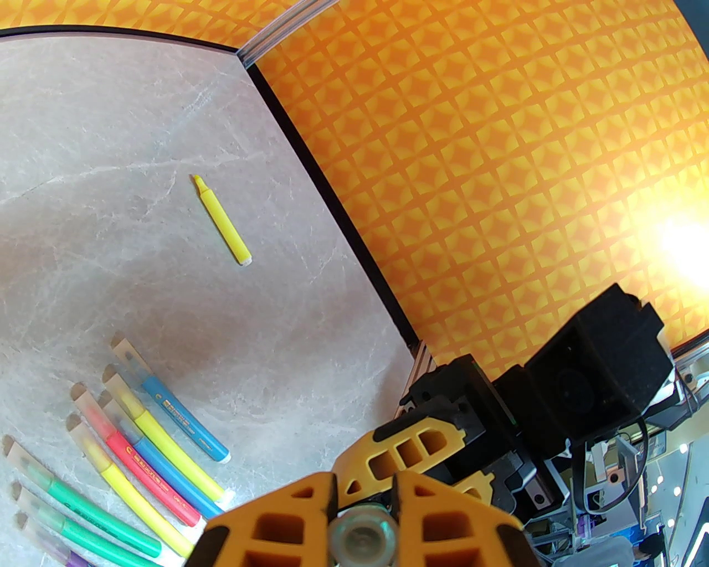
> Estimate depth: the spot at <605, 419>. (in meters) Reply in plain English.
The picture puts the spot at <605, 419> at a depth of 0.099 m.
> Estimate depth: the spot at <365, 476>. (in meters) Reply in plain English.
The picture puts the spot at <365, 476> at a depth of 0.131 m.
> Estimate depth: the spot at <224, 228>. (in meters) Reply in plain English.
The picture puts the spot at <224, 228> at a depth of 0.386 m.
